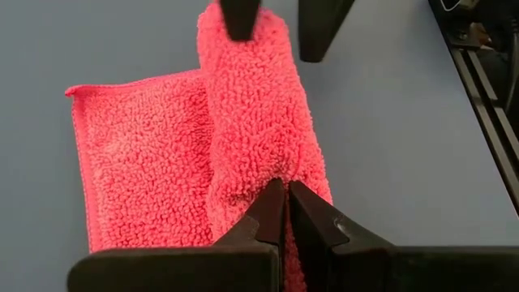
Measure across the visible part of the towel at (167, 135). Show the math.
Real size ≈ 10.7 cm
Edges: (80, 159), (305, 98)
Size in pixels = sqrt((305 - 80)^2 + (159 - 98)^2) = 233 px
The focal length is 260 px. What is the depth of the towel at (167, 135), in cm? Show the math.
Depth = focal length * real size / size in pixels = 260 * 10.7 / 233 = 11.9 cm
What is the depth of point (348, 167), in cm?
13.3
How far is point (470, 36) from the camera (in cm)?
18.7
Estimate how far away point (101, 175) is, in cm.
11.9
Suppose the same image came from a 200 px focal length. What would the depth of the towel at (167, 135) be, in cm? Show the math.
Depth = focal length * real size / size in pixels = 200 * 10.7 / 233 = 9.2 cm
